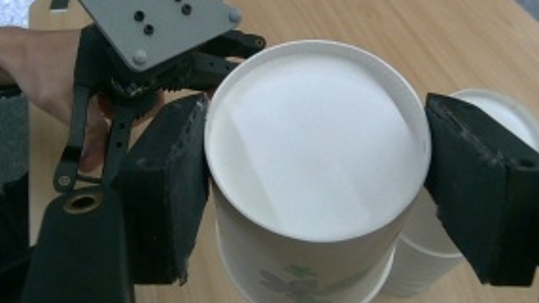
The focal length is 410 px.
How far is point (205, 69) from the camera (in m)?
0.25
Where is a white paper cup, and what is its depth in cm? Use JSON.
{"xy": [314, 177], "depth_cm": 8.6}
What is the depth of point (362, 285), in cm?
10.3
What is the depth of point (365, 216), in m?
0.08
